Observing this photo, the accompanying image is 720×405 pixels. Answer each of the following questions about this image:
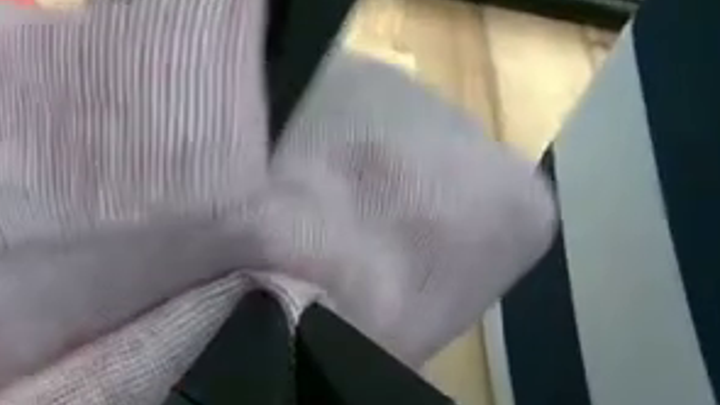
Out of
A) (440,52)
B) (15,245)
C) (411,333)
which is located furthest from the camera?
(440,52)

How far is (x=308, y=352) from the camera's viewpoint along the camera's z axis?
89 mm

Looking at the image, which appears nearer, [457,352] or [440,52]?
[457,352]

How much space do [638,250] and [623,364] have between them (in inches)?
1.40

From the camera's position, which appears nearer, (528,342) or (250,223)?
(250,223)

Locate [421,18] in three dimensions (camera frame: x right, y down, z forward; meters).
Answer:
(0.035, -0.113, 0.499)

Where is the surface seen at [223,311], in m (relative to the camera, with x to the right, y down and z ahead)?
(-0.018, 0.014, 0.104)

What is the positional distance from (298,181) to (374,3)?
1.278 ft

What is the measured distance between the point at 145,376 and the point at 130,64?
0.132 feet

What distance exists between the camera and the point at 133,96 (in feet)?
0.31

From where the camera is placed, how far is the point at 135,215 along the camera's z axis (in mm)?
101

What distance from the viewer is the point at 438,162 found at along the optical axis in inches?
5.45

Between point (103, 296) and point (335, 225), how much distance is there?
38mm

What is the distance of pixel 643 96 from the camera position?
0.28 metres

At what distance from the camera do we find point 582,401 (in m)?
0.29

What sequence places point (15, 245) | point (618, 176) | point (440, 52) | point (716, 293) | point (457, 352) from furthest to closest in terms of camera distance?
point (440, 52) → point (457, 352) → point (618, 176) → point (716, 293) → point (15, 245)

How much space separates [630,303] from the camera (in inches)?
10.36

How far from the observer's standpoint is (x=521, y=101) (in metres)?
0.49

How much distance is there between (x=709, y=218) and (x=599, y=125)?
85 millimetres

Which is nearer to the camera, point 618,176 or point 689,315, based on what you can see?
point 689,315

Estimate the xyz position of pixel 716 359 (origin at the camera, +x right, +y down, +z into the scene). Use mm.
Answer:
(87, 39, 218)

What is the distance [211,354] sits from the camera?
0.274 ft

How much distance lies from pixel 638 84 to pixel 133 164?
220 millimetres
